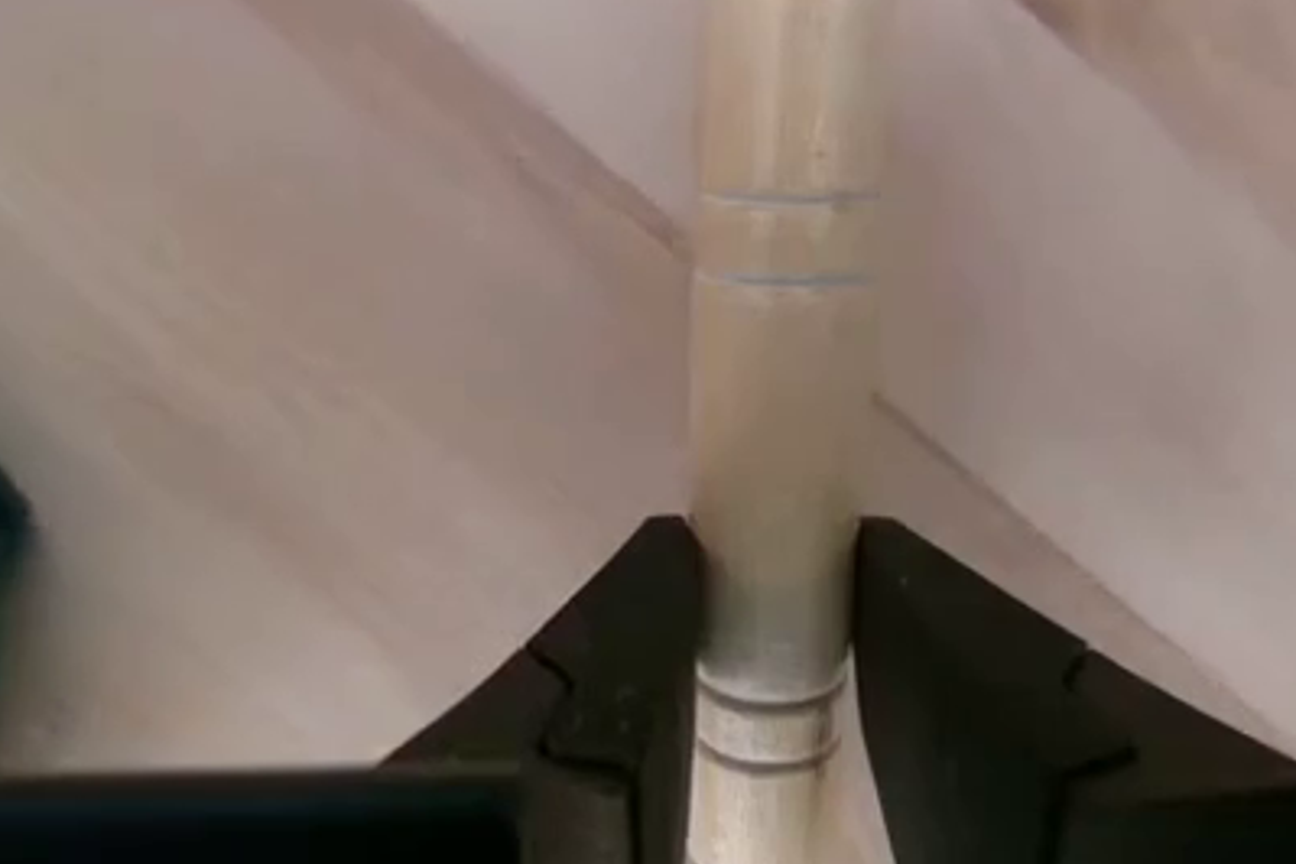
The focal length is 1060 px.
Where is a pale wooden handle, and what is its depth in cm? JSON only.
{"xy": [790, 79], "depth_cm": 8.9}
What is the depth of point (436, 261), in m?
0.138
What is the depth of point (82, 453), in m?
0.148
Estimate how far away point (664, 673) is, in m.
0.075
